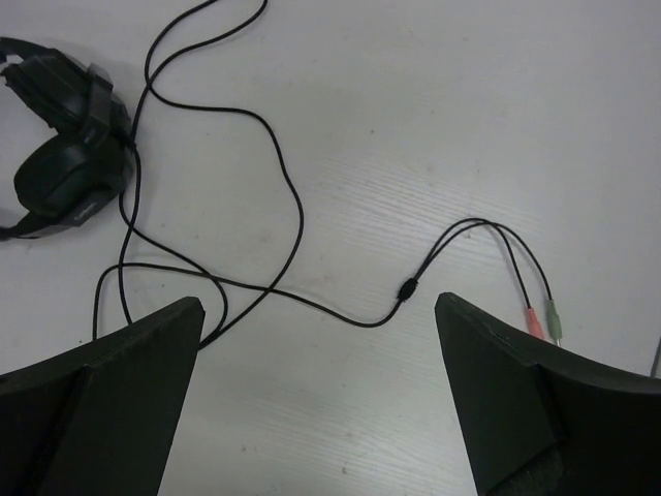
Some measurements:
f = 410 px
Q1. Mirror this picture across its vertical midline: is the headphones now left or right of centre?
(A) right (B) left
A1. A

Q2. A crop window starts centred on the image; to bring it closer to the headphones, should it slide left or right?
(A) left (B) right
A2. A

